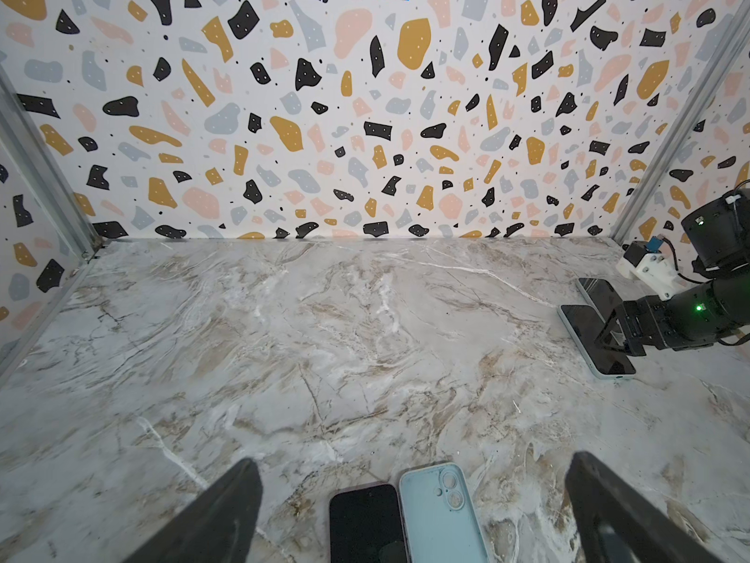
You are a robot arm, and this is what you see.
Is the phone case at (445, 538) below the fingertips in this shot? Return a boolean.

true

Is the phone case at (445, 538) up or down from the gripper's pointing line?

down

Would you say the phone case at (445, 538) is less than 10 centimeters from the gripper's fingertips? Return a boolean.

false

